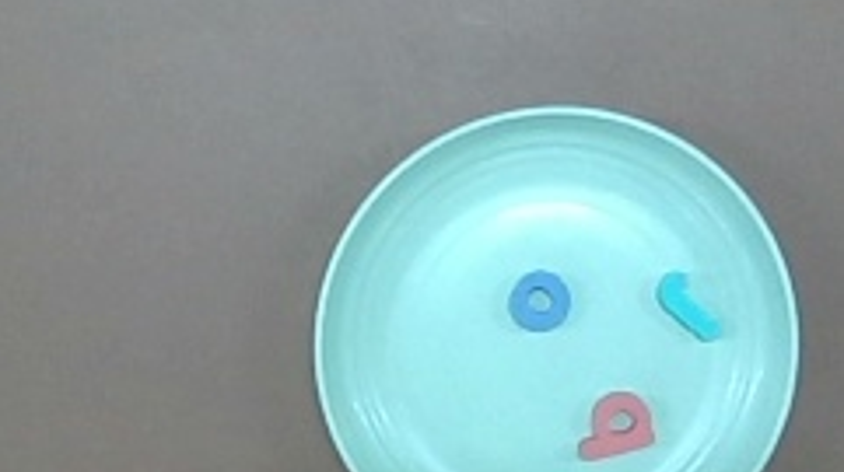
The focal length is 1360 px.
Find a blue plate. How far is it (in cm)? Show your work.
Position in the image: (551, 312)
Edge pixels: (316, 346), (796, 346)
Size in pixels = 796 − 316 = 480 px
Real size ≈ 19.6 cm
Distance from the camera = focal length × real size / size in pixels = 1360 × 19.6 / 480 = 55.5 cm
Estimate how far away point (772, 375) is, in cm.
55.7
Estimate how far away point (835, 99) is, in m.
0.570
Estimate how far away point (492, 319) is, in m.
0.575
